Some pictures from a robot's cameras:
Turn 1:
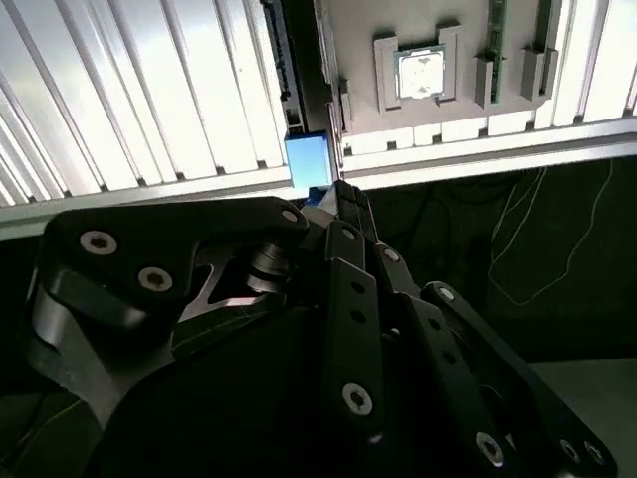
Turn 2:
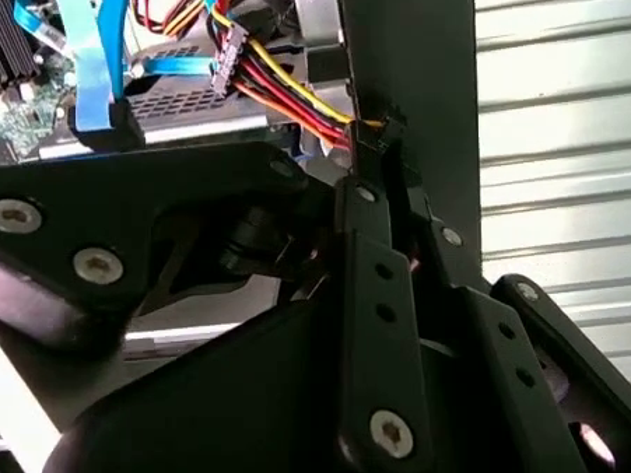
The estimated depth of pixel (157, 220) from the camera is 8.6 cm.
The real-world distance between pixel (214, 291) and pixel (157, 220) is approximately 3.0 cm.
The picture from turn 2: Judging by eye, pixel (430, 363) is 9.1 cm from the camera.
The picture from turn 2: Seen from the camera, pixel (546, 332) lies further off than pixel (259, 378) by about 3.6 cm.
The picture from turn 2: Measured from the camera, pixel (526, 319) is 11.4 cm away.
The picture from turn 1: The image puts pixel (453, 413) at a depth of 7.1 cm.
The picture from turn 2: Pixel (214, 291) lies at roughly 11.3 cm from the camera.
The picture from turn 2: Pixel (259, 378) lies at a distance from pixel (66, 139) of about 17.0 cm.
